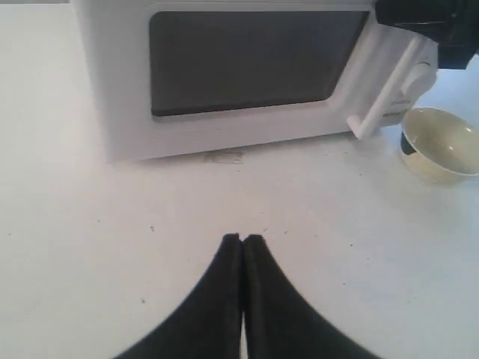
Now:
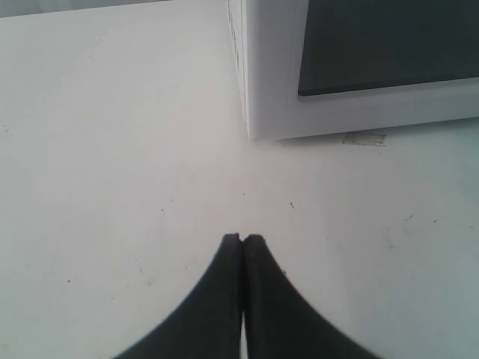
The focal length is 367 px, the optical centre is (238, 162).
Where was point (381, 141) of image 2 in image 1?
[239, 159]
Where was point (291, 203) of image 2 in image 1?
[150, 227]
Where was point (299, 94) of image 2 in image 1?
[154, 115]
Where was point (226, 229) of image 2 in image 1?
[75, 262]
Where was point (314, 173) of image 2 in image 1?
[175, 194]
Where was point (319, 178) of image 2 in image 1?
[180, 198]
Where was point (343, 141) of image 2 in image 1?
[205, 160]
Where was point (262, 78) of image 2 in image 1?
[110, 99]
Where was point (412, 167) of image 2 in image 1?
[265, 182]
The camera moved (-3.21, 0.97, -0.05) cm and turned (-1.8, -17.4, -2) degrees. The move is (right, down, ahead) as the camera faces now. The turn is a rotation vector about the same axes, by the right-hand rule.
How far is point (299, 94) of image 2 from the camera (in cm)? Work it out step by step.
Same point in image 1: (154, 115)
Lens distortion: small
Corrected for the turn = (154, 115) rotated by (1.8, 17.4, 2) degrees = (269, 103)
Disparity in x = 269 - 299 = -30 px
Pixels from centre = 269 - 238 = 31 px
Depth = (focal length · move right - pixels from centre · move ahead) / disparity = (367 · (-3.21) - 31 · (-0.05)) / (-30) = (-1178.07 - (-1.55)) / (-30) = -1176.52 / (-30) = 39.2 cm
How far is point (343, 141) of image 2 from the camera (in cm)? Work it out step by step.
Same point in image 1: (205, 160)
Lens distortion: small
Corrected for the turn = (205, 160) rotated by (1.8, 17.4, 2) degrees = (318, 149)
Disparity in x = 318 - 343 = -25 px
Pixels from centre = 318 - 238 = 80 px
Depth = (focal length · move right - pixels from centre · move ahead) / disparity = (367 · (-3.21) - 80 · (-0.05)) / (-25) = (-1178.07 - (-4)) / (-25) = -1174.07 / (-25) = 47.0 cm
